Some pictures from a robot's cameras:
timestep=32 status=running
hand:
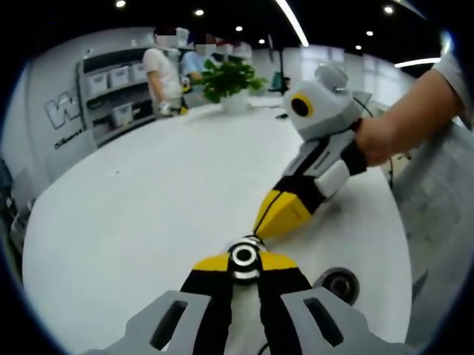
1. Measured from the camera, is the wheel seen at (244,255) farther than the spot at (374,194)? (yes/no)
No.
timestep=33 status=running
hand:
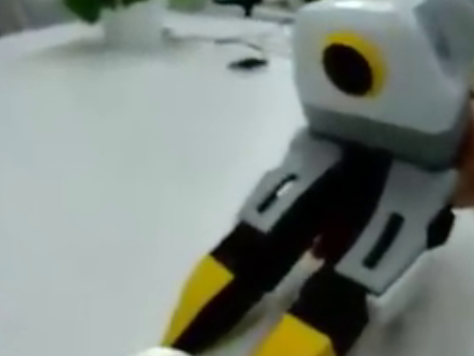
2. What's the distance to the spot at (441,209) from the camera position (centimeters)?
13.3 cm.
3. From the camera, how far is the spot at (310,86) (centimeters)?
15.8 cm.
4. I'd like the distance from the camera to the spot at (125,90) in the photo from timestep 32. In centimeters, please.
159.1 cm.
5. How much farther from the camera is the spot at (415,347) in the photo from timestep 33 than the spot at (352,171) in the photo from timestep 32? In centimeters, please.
4.4 cm.
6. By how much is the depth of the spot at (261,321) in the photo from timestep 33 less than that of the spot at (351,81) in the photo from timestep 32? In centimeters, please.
296.0 cm.
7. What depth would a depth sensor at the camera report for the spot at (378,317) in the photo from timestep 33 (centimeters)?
18.4 cm.
